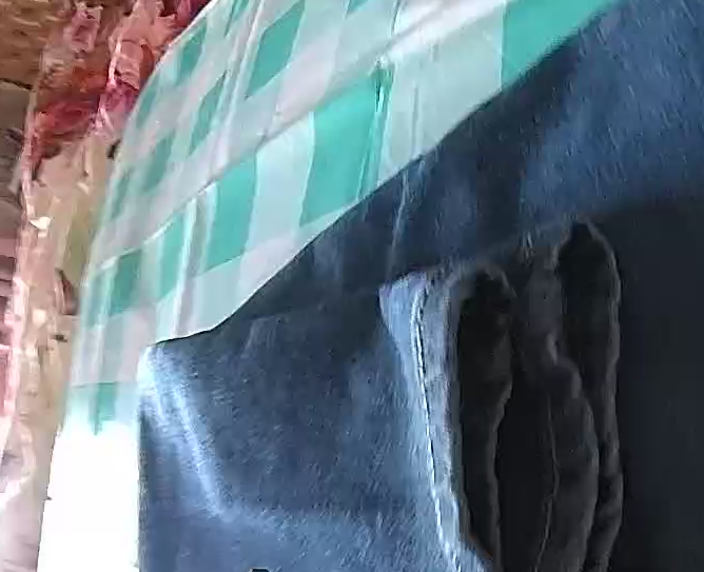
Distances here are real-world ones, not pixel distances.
Compute the norm of the vector from the spot at pixel (225,451) to the spot at pixel (175,394).
1.7 in

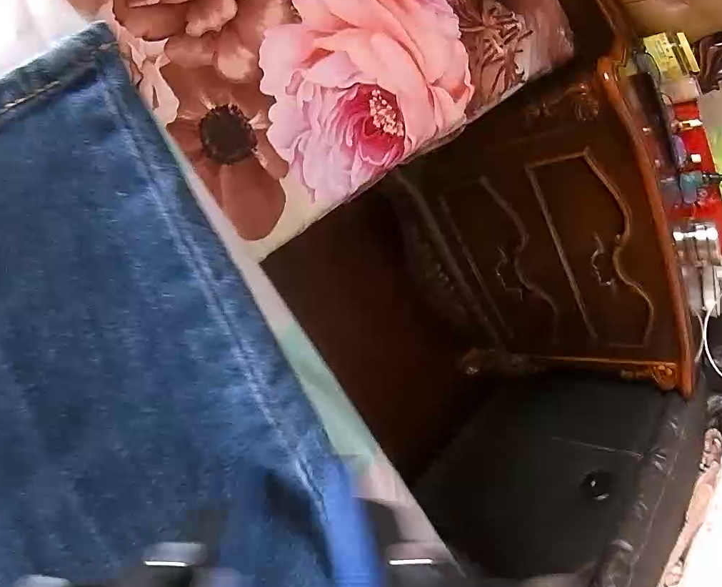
Compute the norm of the vector from the spot at pixel (287,370) to the spot at pixel (532,158).
21.9 in

